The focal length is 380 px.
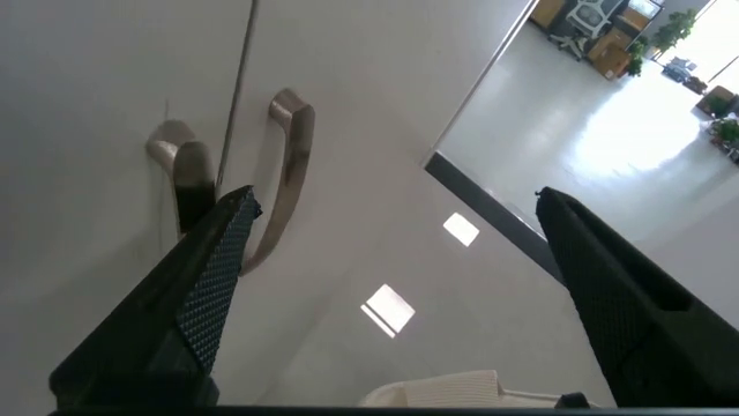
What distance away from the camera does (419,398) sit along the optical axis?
278 mm
